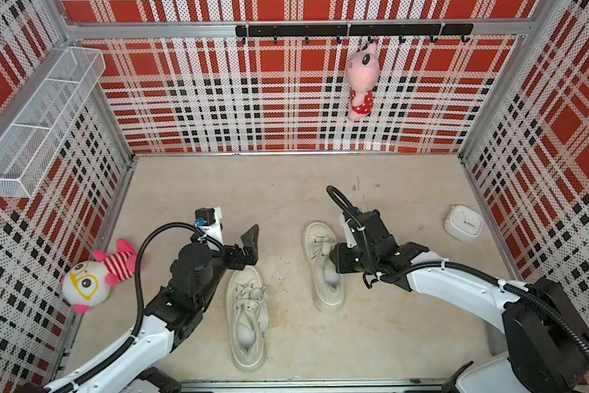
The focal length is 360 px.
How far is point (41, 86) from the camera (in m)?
0.786
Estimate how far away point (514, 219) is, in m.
1.025
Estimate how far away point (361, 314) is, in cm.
88.6
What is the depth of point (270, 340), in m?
0.846
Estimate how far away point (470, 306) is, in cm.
52.7
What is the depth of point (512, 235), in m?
1.038
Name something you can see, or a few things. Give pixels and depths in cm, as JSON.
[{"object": "white wire mesh basket", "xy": [15, 167], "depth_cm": 69.6}, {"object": "pink hanging plush toy", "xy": [362, 71], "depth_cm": 92.7}]
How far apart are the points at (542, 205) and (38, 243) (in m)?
1.240
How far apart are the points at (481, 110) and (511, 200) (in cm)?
29.8
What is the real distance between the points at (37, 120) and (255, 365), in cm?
71.3
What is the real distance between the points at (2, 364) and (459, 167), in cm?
133.8
